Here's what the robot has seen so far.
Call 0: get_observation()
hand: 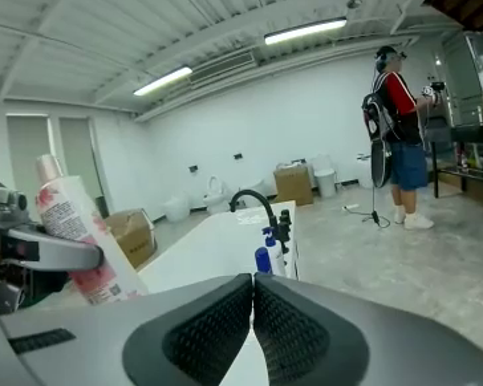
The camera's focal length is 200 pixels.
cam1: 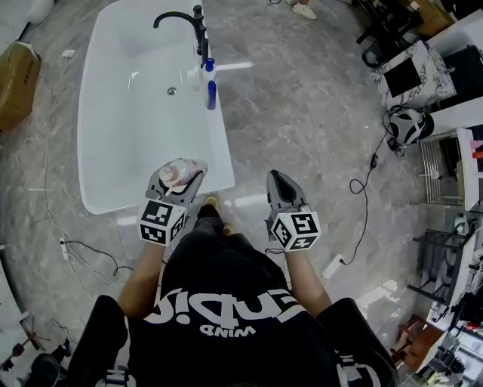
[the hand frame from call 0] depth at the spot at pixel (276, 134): 3.82 meters.
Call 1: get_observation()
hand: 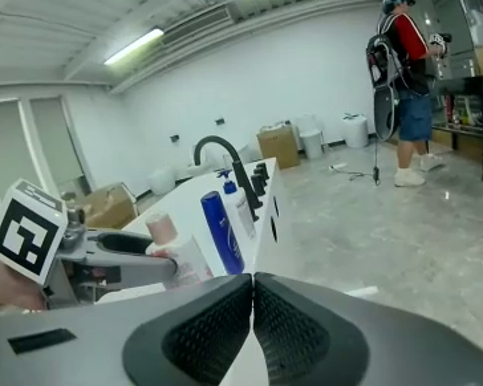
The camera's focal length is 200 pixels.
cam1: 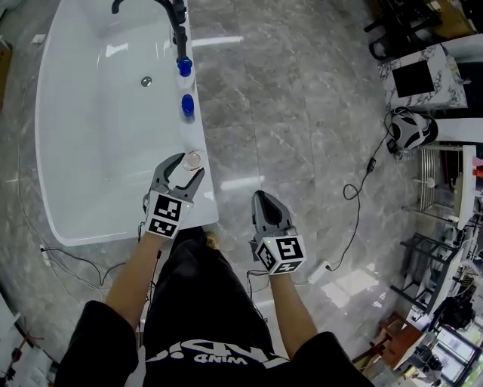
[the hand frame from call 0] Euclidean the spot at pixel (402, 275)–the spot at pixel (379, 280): 0.17 meters.
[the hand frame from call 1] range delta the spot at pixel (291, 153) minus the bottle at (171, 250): 2.85 meters.
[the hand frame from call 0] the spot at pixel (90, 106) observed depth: 3.30 meters.
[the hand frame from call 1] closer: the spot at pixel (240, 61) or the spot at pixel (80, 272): The spot at pixel (80, 272).
